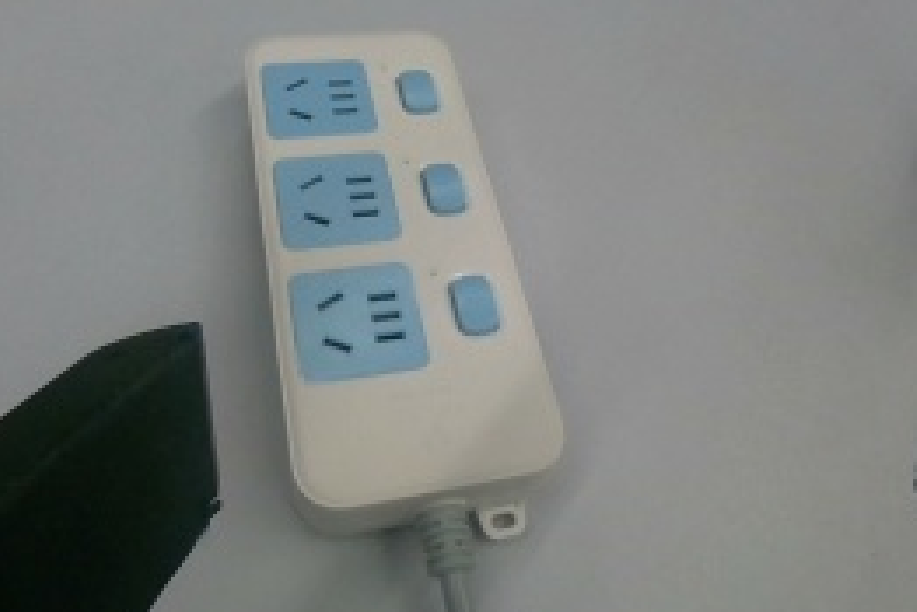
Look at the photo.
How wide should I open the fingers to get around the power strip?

~0.069 meters.

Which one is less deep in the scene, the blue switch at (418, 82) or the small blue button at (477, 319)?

The small blue button.

